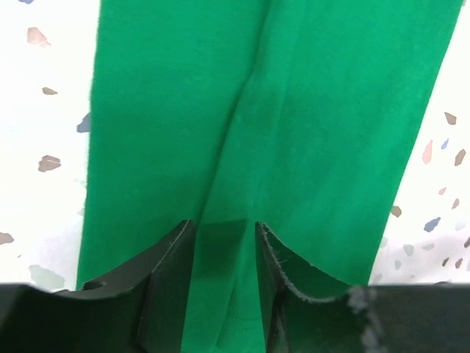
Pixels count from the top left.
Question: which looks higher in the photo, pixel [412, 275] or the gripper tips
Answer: the gripper tips

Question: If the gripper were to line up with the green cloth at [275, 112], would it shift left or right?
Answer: right

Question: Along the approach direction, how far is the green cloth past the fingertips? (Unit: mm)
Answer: ~55 mm

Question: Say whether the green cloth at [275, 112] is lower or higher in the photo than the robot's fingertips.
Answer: higher

